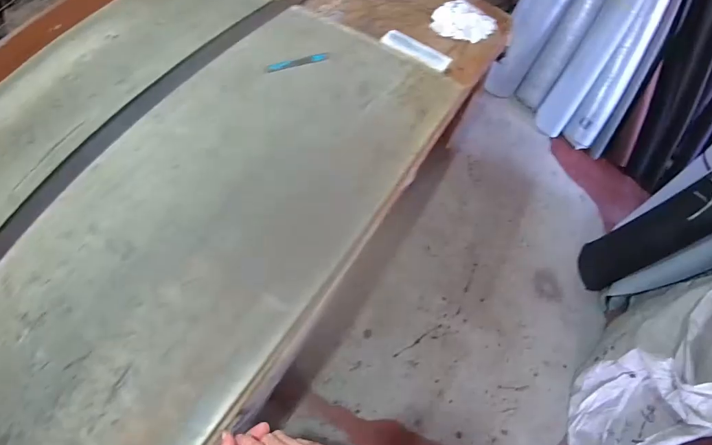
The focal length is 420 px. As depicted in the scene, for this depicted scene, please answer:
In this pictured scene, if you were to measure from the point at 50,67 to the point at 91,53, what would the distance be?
118mm

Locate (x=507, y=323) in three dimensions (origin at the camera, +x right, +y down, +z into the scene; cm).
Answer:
(61.0, 39.6, 158.1)

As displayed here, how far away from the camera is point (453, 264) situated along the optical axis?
1.66 m

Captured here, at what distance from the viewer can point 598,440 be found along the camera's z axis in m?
1.23

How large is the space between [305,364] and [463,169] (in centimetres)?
113.0

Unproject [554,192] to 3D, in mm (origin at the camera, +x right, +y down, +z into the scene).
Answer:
(1013, -162, 1988)

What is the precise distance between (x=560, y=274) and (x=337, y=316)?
1.01 metres

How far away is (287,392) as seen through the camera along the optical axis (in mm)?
1283

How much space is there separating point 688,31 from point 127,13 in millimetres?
2588

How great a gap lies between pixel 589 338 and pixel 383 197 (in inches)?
54.83

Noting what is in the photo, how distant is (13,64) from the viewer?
888 millimetres

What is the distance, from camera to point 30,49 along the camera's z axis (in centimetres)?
90.9

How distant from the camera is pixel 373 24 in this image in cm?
106.3

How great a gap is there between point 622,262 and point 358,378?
123.6 cm

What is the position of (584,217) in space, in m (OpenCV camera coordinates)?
(1.162, -0.040, 1.924)

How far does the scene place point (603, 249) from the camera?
1.62 metres

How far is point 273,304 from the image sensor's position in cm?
63.3

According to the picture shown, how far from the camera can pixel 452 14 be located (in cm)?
114.0
